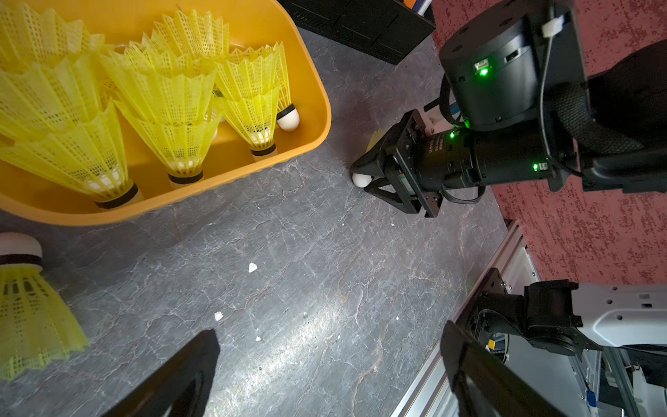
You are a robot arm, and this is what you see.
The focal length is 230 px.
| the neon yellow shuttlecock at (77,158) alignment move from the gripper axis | left 0.144m, up 0.051m |
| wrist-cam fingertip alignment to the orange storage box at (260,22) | left 0.074m, up 0.139m |
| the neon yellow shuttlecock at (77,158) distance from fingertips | 0.167m |
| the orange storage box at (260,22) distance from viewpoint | 0.248m |
